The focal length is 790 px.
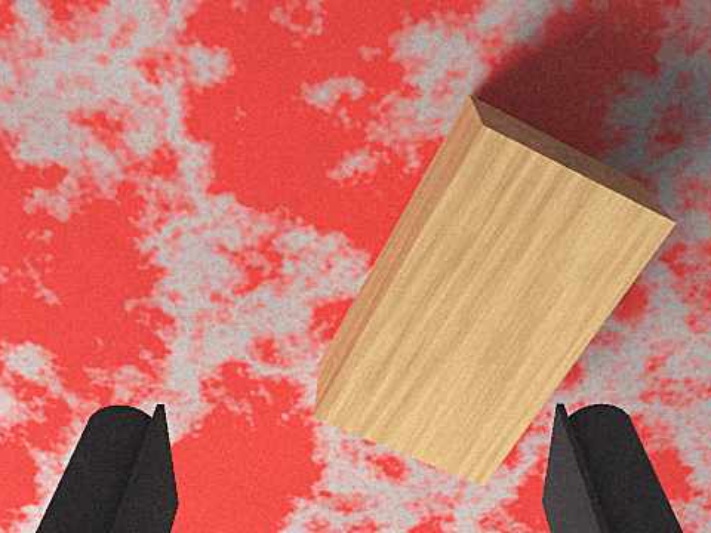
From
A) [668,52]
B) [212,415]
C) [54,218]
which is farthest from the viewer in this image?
[212,415]

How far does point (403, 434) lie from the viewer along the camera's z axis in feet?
0.717

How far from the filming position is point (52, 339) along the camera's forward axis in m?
0.240

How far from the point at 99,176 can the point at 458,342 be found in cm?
10.7

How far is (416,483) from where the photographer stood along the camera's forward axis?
262mm

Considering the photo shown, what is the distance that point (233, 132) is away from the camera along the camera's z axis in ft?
0.690

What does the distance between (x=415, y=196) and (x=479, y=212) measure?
0.029 metres

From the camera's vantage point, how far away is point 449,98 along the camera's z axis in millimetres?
205

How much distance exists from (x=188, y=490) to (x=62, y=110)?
131 millimetres

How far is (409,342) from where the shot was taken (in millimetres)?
205

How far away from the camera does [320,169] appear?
0.215 meters

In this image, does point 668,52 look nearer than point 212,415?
Yes

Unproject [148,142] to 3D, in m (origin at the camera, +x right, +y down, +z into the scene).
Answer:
(-0.055, -0.033, 0.212)

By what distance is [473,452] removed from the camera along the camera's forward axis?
221 millimetres

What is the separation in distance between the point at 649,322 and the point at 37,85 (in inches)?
7.23

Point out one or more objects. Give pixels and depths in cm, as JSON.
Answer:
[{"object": "block", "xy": [485, 293], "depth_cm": 19.9}]

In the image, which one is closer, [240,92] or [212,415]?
[240,92]

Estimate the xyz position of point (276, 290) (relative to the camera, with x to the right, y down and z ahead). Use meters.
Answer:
(-0.023, 0.007, 0.231)
